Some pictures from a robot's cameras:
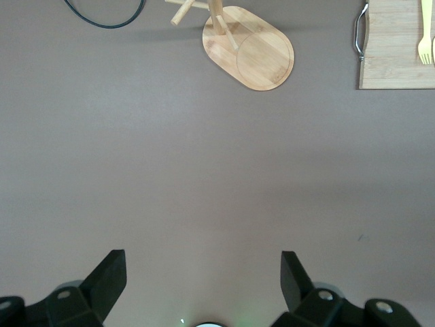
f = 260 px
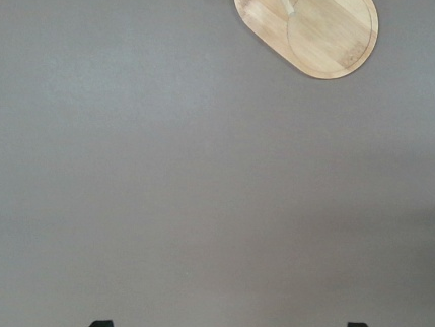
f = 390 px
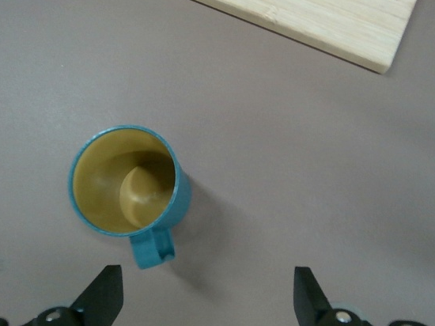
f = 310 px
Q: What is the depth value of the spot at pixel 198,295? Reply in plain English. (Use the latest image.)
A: Depth: 11.5 inches.
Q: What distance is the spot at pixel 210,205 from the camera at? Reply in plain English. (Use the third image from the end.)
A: Roughly 26.1 inches.
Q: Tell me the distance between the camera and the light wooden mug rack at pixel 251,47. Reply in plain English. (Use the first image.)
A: It's 23.1 inches away.
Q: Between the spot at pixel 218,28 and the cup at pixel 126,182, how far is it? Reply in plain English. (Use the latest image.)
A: Somewhere around 8.2 inches.
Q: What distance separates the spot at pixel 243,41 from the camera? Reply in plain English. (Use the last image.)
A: Maybe 14.2 inches.
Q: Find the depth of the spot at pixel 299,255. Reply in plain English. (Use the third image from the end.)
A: The spot at pixel 299,255 sits about 26.4 inches away.
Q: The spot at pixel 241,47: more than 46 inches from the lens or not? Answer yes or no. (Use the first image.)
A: no
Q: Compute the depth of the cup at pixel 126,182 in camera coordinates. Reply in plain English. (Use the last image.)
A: It's 12.6 inches away.
